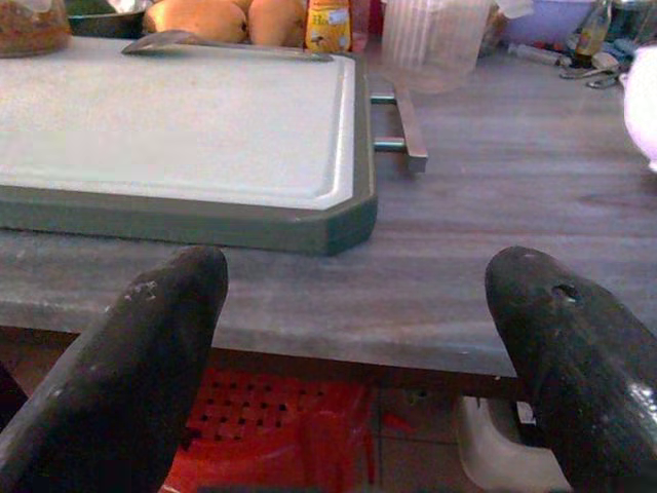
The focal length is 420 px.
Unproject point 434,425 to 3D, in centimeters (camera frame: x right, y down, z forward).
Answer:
(19.9, 36.2, 82.7)

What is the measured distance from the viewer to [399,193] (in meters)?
0.230

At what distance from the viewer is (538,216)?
0.221 metres

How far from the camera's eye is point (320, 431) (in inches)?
15.08

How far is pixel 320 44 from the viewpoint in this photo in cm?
41.6

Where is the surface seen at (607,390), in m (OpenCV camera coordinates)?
(0.040, 0.022, 0.061)

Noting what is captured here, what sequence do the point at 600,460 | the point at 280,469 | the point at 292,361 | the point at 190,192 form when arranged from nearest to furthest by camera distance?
1. the point at 600,460
2. the point at 292,361
3. the point at 190,192
4. the point at 280,469

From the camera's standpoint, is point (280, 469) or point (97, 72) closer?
point (97, 72)

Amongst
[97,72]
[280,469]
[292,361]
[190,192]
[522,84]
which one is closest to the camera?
[292,361]

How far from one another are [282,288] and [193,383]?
8.9 cm

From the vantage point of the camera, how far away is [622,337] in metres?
0.064

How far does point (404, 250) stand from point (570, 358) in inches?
4.87

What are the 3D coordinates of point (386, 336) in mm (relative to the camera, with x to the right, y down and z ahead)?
(19, 34, 152)

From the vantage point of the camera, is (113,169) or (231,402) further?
(231,402)

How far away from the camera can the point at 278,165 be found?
0.207 metres

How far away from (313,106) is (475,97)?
17.9cm

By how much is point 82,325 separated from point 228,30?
338 millimetres

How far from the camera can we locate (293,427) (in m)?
0.379

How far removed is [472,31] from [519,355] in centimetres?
35.9

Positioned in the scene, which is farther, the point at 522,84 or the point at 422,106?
the point at 522,84

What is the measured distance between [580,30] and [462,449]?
0.703m

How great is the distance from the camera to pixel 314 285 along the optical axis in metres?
0.168

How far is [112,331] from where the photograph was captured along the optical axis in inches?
2.52
